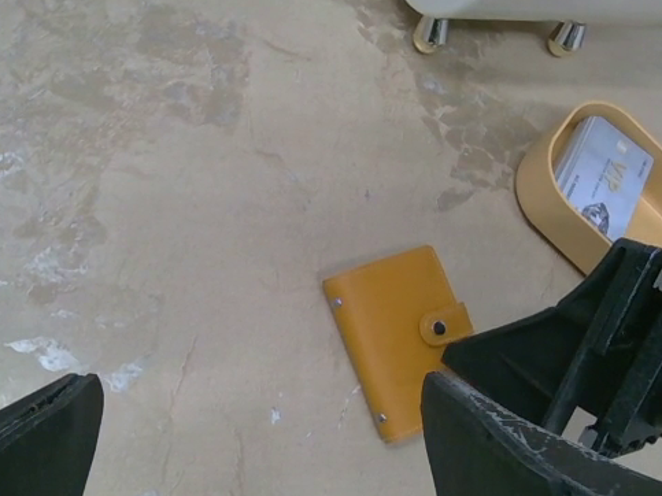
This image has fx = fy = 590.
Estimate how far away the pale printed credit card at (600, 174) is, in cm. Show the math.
Real size ≈ 6.5 cm
Endpoints: (566, 146), (637, 204)
Size in pixels = sqrt((637 - 566)^2 + (204 - 146)^2) = 92 px
Depth = focal length * real size / size in pixels = 590 * 6.5 / 92 = 41.7 cm
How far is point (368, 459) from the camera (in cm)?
34.8
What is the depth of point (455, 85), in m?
0.434
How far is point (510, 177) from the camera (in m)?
0.429
